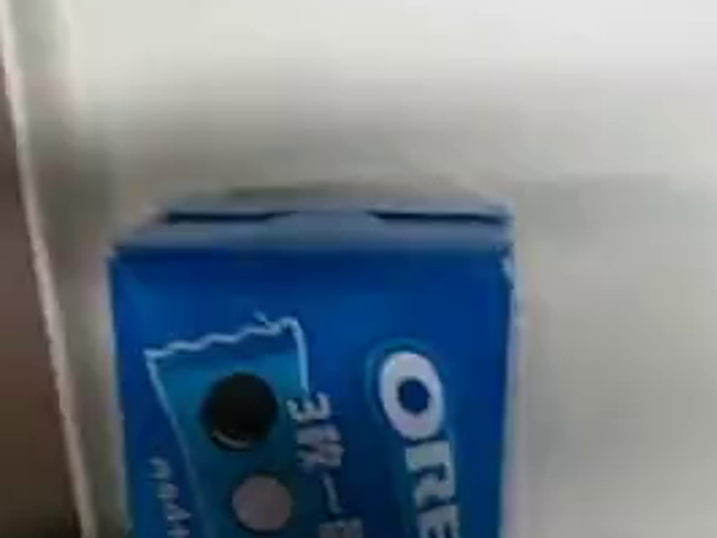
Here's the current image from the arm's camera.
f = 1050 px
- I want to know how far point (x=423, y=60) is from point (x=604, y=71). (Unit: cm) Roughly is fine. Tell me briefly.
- I get 3 centimeters.
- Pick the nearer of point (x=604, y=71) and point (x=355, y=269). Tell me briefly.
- The nearer one is point (x=355, y=269).
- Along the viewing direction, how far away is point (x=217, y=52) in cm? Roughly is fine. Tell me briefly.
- Its depth is about 20 centimeters.
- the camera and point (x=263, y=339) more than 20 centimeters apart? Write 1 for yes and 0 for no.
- 0
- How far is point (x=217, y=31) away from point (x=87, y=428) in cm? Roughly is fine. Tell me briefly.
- Around 9 centimeters, point to point.
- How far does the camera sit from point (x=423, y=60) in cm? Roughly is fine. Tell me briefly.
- I'd say 20 centimeters.
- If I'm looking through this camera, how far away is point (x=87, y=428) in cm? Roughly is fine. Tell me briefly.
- Around 22 centimeters.
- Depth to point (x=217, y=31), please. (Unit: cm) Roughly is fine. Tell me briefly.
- About 20 centimeters.
